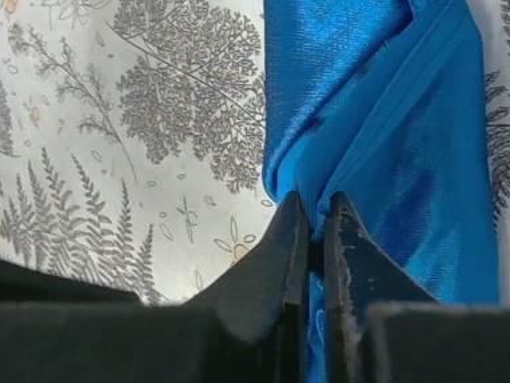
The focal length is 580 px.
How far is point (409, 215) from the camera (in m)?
0.166
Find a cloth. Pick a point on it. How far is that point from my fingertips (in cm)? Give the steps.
Where the fingertips would meet: at (317, 204), depth ≈ 14.9 cm
Cloth: at (371, 36), depth ≈ 16.8 cm
Forward = object depth − fingertip depth = 16.8 − 14.9 = 1.9 cm
Right of the fingertips ≈ 1.6 cm
Down from the fingertips ≈ -4.6 cm
Distance = √(forward² + right² + down²) = √(1.9² + 1.6² + (-4.6)²) = 5.2 cm
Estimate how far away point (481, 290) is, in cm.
17.1
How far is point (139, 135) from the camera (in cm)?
27.2
